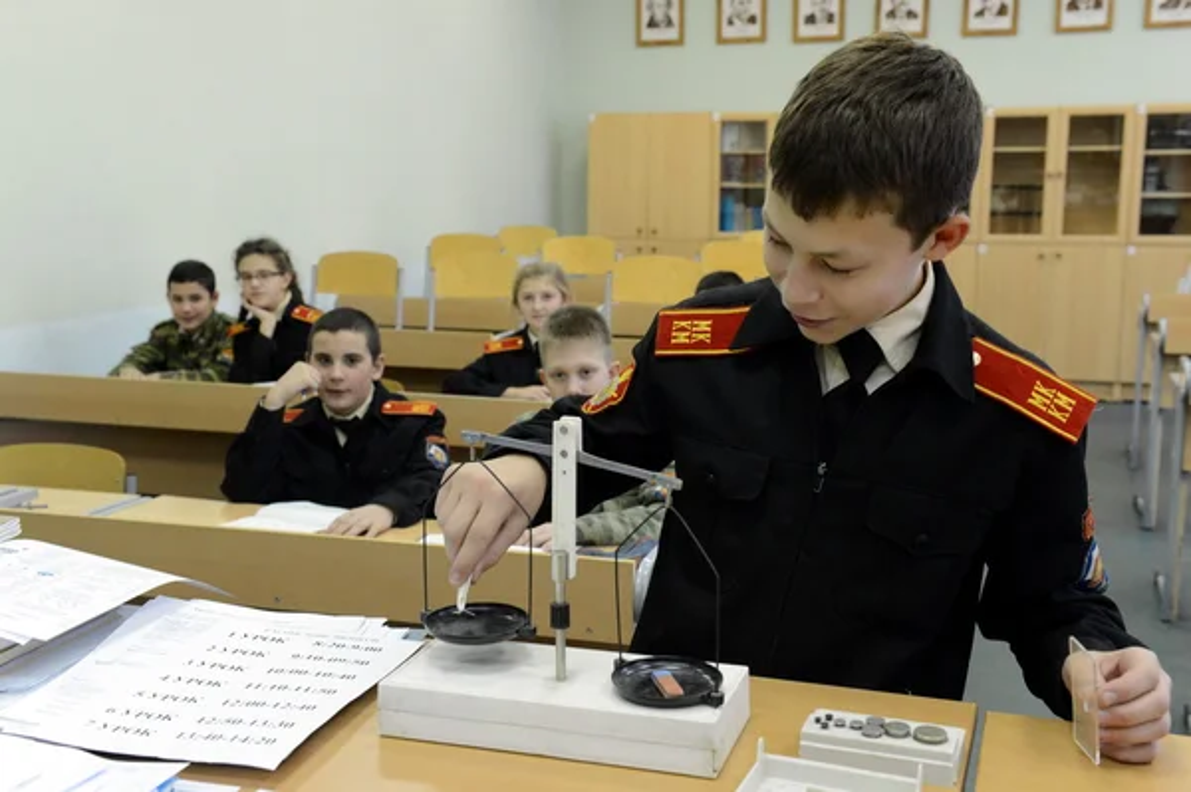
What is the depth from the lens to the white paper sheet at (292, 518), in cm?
209.9
